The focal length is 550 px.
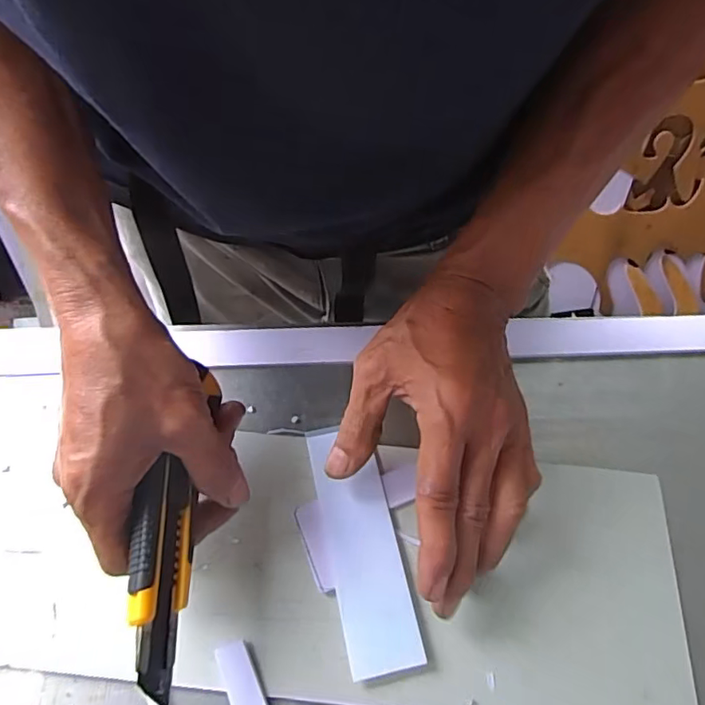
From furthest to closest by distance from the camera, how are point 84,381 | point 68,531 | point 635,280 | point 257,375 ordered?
point 635,280
point 257,375
point 68,531
point 84,381

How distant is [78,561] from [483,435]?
23.3 centimetres

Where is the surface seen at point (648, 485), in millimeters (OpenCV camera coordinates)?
(179, 80, 335)

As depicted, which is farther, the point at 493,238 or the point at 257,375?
the point at 257,375

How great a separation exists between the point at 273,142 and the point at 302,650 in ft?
0.829

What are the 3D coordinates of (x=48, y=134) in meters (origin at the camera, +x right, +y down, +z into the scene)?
(-0.142, -0.102, 0.259)

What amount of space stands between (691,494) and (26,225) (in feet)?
1.411

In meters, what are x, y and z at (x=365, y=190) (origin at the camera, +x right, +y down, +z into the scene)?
(0.007, -0.082, 0.280)

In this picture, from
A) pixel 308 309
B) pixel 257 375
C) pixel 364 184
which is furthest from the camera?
pixel 308 309

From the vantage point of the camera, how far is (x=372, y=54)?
24.1 cm

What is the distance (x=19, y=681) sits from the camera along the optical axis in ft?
0.933

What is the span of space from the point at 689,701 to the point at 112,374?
32.3cm

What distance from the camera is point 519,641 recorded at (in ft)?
0.953

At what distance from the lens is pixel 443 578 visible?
260mm

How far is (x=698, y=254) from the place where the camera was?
3.879ft

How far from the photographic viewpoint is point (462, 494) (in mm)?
269

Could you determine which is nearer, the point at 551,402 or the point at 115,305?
the point at 115,305

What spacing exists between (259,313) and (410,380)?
0.276m

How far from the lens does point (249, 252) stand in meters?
0.404

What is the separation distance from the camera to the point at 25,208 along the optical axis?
0.245 meters

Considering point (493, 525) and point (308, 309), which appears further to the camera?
point (308, 309)

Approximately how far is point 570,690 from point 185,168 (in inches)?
12.49

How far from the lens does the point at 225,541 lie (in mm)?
315
